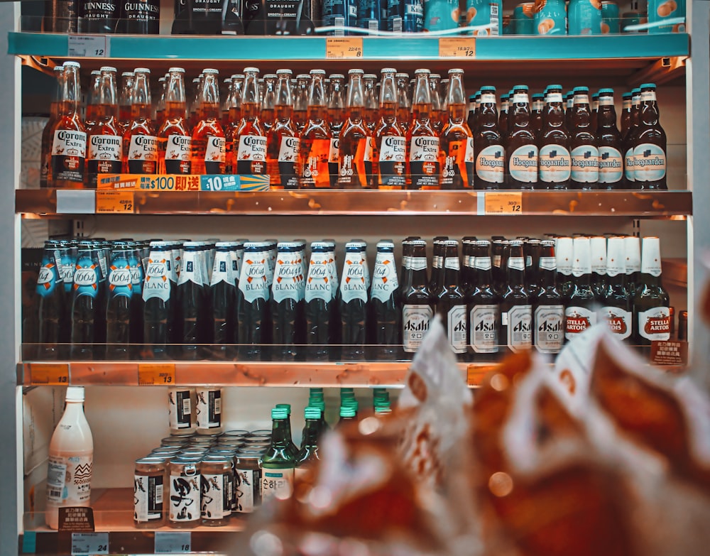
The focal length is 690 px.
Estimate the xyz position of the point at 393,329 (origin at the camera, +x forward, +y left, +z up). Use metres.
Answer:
(1.90, -0.11, -0.14)

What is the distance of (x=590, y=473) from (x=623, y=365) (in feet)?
0.15

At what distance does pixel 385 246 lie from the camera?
6.28 ft

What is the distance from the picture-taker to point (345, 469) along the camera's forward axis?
26 cm

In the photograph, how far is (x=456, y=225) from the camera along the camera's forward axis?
223cm

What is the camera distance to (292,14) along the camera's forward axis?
1.84m

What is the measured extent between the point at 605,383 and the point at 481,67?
1.93 m

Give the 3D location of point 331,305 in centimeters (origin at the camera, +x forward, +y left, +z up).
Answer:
(191, 6, -8)

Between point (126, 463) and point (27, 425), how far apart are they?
0.42m

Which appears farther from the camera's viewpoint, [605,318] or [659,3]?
[659,3]

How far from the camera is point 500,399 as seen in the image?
26cm

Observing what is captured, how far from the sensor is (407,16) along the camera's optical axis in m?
1.84

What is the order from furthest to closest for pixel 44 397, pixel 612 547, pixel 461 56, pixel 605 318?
pixel 44 397 > pixel 461 56 > pixel 605 318 > pixel 612 547

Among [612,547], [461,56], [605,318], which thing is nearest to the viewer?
[612,547]

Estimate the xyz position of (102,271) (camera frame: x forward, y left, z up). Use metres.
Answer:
(1.97, 0.72, 0.02)

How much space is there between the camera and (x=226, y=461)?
1882mm

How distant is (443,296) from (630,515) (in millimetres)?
1651

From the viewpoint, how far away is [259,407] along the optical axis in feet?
7.46

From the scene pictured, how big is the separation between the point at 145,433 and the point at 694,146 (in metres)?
1.86

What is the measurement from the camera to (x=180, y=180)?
1807mm

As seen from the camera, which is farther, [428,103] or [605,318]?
[428,103]

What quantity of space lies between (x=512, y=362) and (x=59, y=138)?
5.99 feet

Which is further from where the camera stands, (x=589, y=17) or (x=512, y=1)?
(x=512, y=1)
